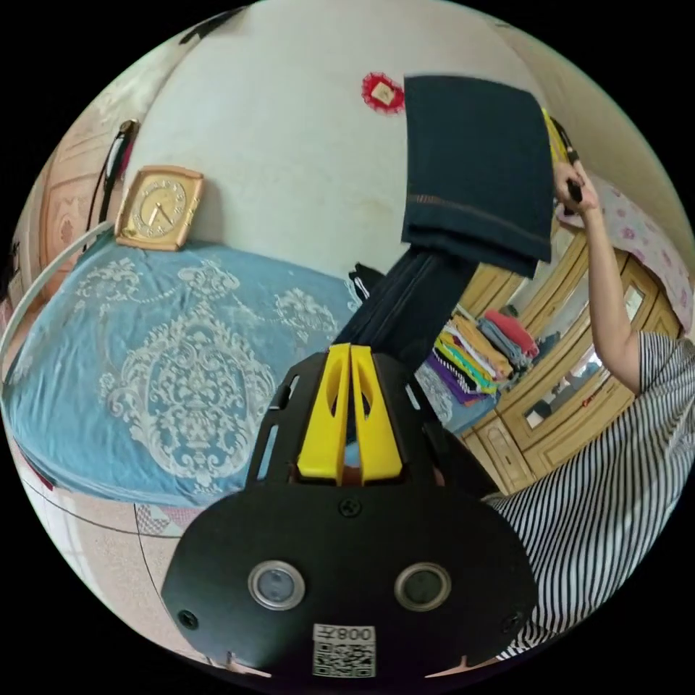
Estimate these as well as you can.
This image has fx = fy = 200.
Prompt: What distance separates the spot at [517, 420] from the camera?
Response: 148.0 cm.

Prompt: Quick one: depth of the spot at [367, 214]?
Response: 113.9 cm.

Prompt: Find out if the spot at [218, 245] is farther than 60 cm from the camera
Response: Yep.

Prompt: Nearer to camera: the spot at [447, 342], or the spot at [344, 255]?
Response: The spot at [447, 342].

Prompt: Along the viewing direction, how far away is the spot at [468, 361]?
Response: 101.4 cm.

Prompt: the spot at [449, 347] further than 200 cm from cam
Response: Nope.

Prompt: For the log: distance between the spot at [517, 420] and the spot at [468, 361]?
Response: 119.8 cm.

